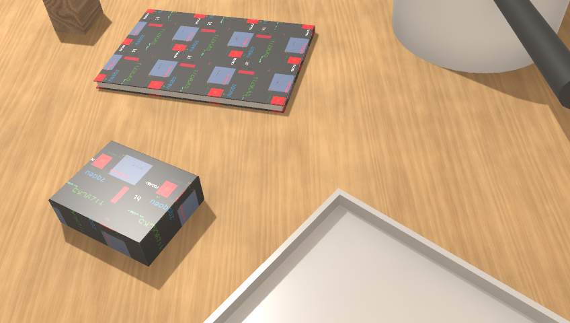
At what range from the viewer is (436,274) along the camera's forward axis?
1.281ft

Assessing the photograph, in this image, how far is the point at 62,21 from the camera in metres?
0.616

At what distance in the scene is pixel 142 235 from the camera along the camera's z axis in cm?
39.5

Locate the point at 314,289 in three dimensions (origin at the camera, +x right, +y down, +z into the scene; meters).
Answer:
(0.020, 0.087, 0.388)

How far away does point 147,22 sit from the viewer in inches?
24.24

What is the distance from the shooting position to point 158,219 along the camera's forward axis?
1.325 ft

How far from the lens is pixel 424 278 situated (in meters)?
0.389

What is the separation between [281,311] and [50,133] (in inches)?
11.02

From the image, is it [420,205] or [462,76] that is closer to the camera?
[420,205]

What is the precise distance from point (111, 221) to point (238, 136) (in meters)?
0.141

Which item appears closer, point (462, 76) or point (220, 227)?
point (220, 227)

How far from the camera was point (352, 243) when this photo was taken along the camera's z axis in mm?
412

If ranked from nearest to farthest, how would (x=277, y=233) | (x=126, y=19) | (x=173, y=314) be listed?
(x=173, y=314), (x=277, y=233), (x=126, y=19)

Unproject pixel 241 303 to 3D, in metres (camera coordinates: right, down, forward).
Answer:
(-0.029, 0.095, 0.382)

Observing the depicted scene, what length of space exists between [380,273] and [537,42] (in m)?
0.190

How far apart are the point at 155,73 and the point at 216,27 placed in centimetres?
9.2

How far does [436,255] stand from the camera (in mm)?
393
